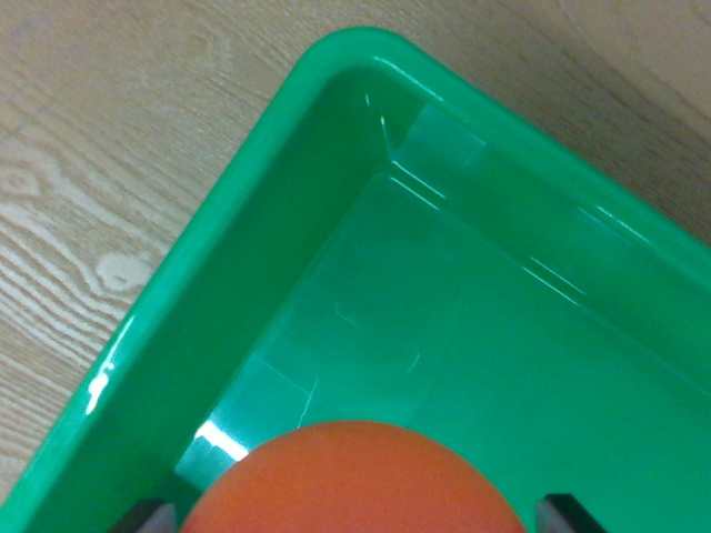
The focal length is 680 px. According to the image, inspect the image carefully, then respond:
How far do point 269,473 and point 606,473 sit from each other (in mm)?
276

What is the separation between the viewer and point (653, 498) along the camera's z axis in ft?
1.169

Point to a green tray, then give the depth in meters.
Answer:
(333, 122), 0.245 meters

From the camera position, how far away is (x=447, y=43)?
341 mm

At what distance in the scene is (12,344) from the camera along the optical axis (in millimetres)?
372

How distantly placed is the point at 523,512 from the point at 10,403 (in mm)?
284

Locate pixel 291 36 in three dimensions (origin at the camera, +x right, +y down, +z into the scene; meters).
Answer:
(-0.035, -0.120, 0.346)

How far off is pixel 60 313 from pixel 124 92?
122mm

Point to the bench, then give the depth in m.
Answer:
(122,167), 0.357 m

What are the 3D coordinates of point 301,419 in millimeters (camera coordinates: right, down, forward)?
(-31, 78, 365)

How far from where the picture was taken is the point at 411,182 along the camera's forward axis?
0.348m

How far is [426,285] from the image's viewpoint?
353 millimetres

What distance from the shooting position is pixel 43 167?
0.361m

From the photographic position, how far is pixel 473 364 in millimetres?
356

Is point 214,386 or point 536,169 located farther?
point 214,386

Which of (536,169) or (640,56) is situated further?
(640,56)

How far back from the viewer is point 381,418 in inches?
14.27

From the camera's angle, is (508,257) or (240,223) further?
(508,257)

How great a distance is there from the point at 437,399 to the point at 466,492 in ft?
0.754
